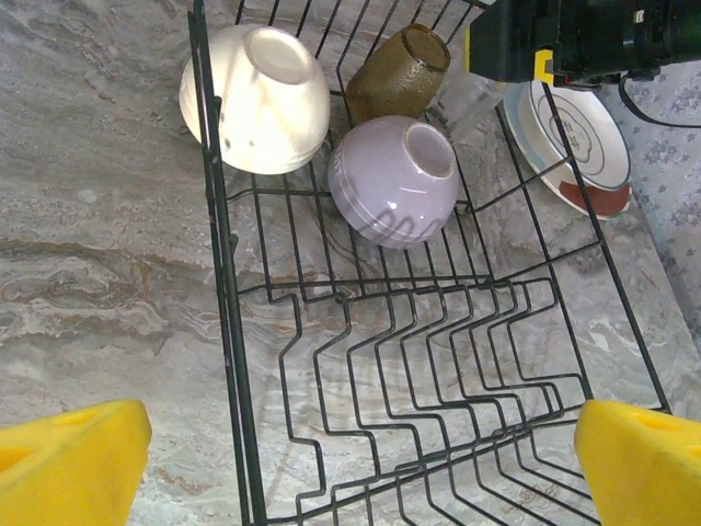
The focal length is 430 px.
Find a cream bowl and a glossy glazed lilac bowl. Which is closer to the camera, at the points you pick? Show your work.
Cream bowl: pixel (271, 87), depth ≈ 28.3 cm
Glossy glazed lilac bowl: pixel (392, 169), depth ≈ 31.7 cm
Compare the depths: 28.3 < 31.7
Closer: cream bowl
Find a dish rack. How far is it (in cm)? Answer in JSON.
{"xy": [392, 397], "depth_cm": 34.9}
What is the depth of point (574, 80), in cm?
31.8
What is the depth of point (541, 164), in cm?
54.3
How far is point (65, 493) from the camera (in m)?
0.07
